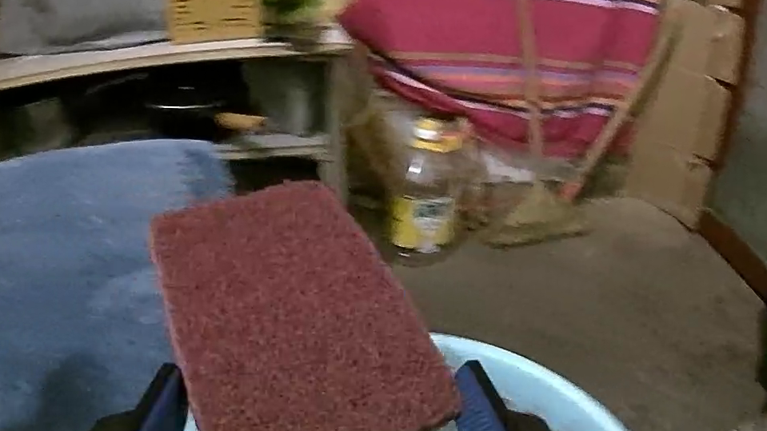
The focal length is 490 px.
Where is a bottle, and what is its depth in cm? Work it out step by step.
Pixel: (425, 205)
Endpoints: (419, 261), (434, 118)
Apparent span = sqrt((434 - 419)^2 + (261 - 118)^2) = 144 px
Actual span ≈ 33.6 cm
Depth = focal length * actual span / apparent span = 490 * 33.6 / 144 = 114.3 cm
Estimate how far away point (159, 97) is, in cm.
84.4
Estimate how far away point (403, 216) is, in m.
1.105
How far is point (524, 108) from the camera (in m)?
1.232
